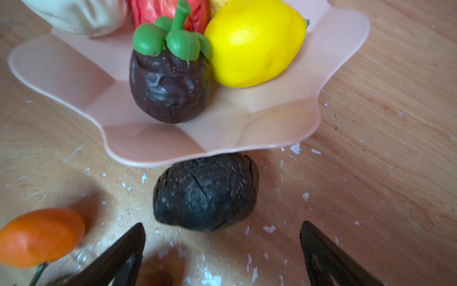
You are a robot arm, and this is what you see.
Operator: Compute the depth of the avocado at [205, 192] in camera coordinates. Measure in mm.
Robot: 98 millimeters
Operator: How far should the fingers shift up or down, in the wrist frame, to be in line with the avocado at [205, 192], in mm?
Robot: up 17 millimeters
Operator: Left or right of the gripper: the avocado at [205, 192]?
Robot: left
